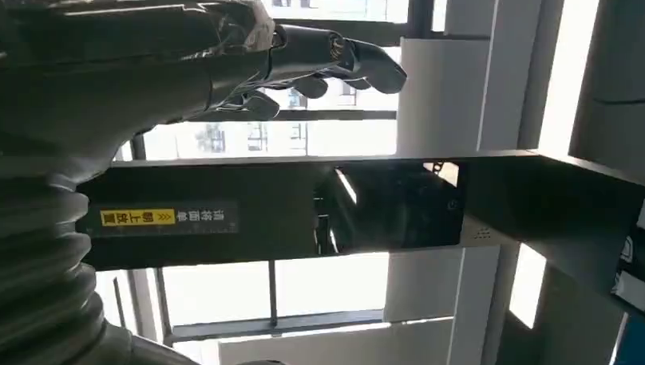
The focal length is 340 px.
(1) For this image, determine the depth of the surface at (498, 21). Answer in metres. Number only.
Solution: 2.21
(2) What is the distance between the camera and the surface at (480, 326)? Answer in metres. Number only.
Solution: 2.71
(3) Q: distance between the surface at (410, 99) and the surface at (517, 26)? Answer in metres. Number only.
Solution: 0.84
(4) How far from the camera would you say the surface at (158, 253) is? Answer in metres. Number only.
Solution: 0.47
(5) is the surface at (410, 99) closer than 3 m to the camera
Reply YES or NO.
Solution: YES
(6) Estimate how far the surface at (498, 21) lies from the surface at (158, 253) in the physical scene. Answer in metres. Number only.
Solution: 2.50
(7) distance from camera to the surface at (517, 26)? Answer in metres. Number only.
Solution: 2.23
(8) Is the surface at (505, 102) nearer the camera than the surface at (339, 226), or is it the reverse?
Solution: surface at (339, 226)
